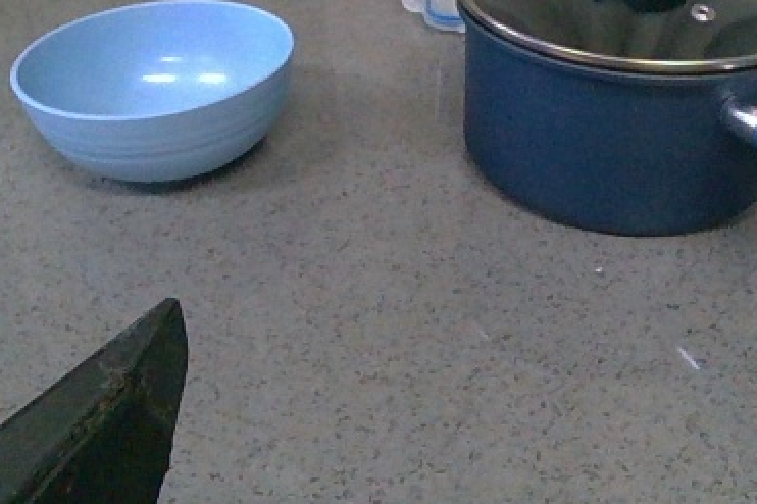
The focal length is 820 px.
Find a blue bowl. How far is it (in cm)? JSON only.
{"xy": [156, 90], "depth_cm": 45.4}
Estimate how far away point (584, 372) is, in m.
0.30
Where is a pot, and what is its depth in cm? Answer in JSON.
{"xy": [609, 145], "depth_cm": 33.8}
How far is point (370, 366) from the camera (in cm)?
30.0
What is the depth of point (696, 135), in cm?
33.0
